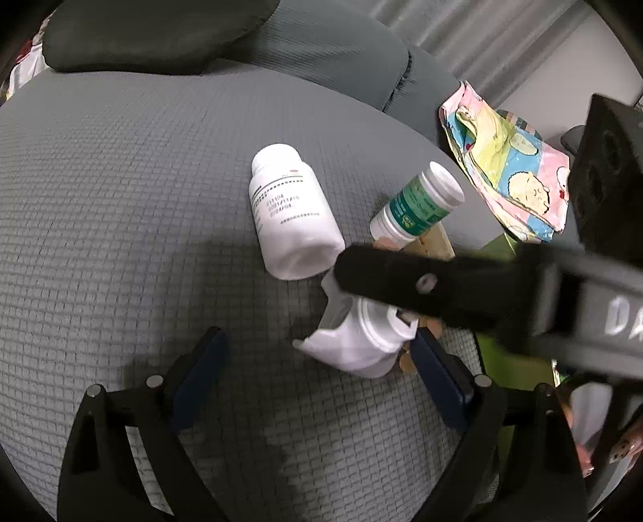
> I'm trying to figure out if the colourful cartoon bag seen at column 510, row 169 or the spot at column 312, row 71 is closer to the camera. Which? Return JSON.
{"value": "spot at column 312, row 71"}
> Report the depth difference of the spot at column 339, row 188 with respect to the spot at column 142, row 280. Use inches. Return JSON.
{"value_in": 4.7}
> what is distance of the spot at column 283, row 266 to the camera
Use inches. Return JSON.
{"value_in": 5.1}
